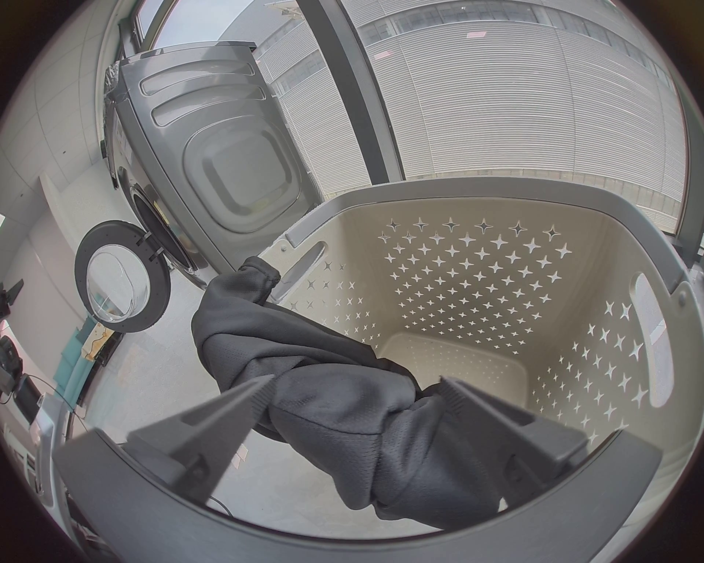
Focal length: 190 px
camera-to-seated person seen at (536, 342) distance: can't see any seated person
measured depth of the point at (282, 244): 224mm
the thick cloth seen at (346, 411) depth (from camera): 87mm
